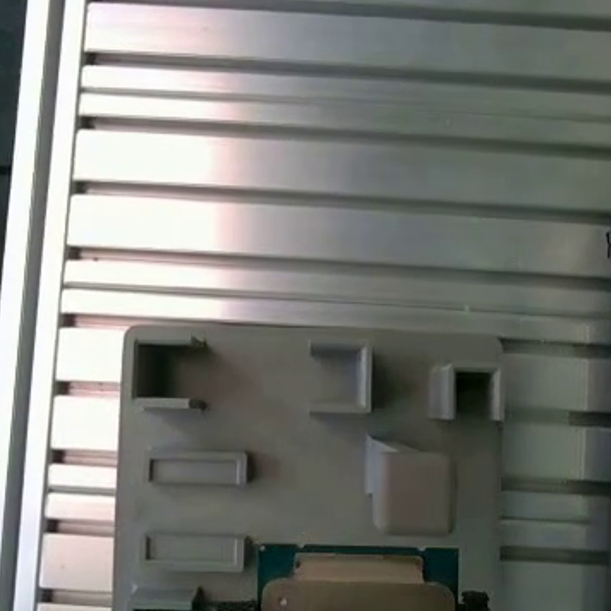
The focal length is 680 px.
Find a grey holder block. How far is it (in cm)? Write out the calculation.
Location: (411, 483)
Endpoints: (410, 448), (410, 534)
Size in pixels = 534 - 448 = 86 px
Real size ~ 3.1 cm
Depth = focal length * real size / size in pixels = 680 * 3.1 / 86 = 24.5 cm
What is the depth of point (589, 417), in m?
0.40
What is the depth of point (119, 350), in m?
0.40
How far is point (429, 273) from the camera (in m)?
0.40
